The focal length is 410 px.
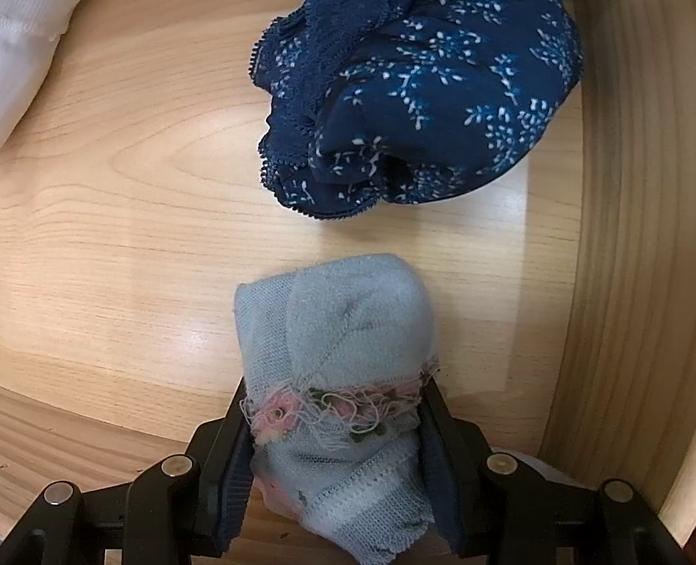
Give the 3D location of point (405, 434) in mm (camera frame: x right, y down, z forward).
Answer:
(15, 39, 100)

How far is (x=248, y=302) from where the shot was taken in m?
0.108

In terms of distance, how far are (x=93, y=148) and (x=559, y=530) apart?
17.6 centimetres

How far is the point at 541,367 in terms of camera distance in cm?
12.5

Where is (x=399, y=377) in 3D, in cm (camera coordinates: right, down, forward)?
(1.3, 2.4, 10.2)

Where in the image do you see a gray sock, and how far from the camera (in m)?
(336, 356), 0.101 m

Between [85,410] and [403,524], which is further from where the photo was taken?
[85,410]

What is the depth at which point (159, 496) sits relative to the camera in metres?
0.068

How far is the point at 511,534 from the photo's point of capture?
6.0cm

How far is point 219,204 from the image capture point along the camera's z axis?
122 mm

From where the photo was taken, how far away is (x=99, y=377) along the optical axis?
0.139 meters

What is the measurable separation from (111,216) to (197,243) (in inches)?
1.40

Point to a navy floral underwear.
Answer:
[422,90]

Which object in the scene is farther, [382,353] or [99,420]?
[99,420]

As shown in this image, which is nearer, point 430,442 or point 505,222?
point 430,442

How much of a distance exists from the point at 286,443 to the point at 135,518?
0.042m

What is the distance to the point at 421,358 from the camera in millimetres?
106

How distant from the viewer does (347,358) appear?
0.332ft

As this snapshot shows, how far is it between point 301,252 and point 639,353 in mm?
101

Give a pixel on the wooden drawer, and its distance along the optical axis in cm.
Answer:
(83, 202), 12.5 cm
